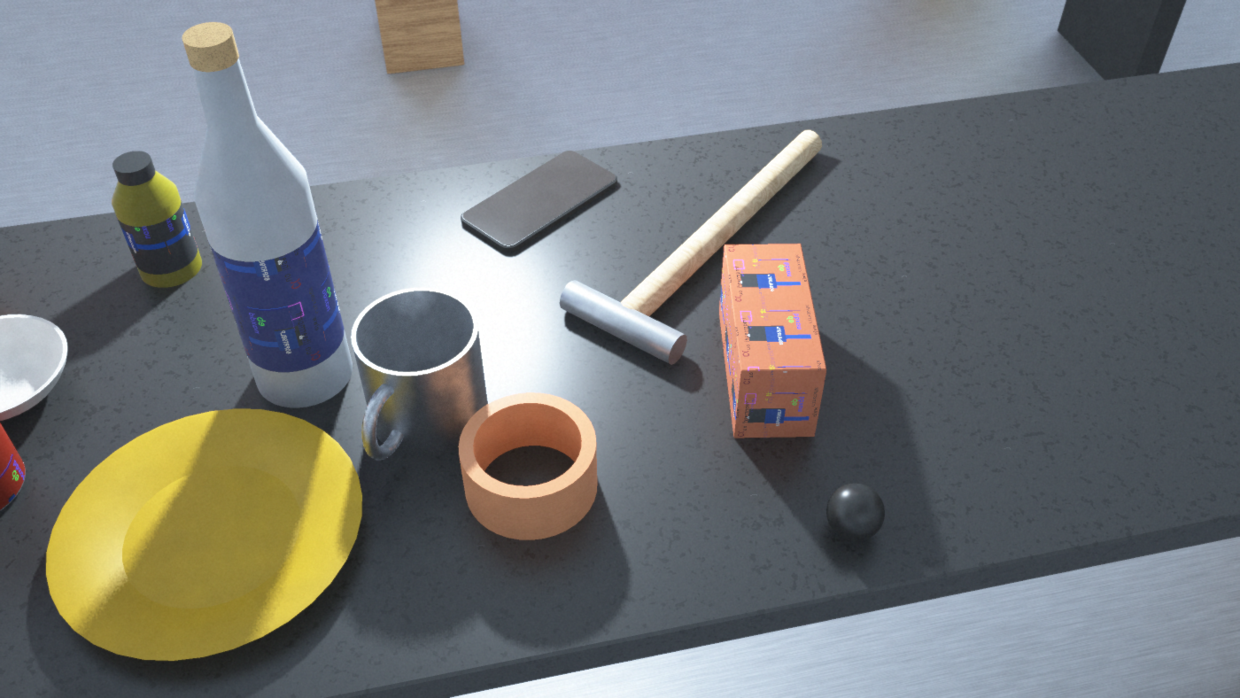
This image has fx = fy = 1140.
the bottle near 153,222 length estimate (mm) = 119
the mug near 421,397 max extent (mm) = 125
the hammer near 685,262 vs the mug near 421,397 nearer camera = mug
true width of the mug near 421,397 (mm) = 87
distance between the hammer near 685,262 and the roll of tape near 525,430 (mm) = 222
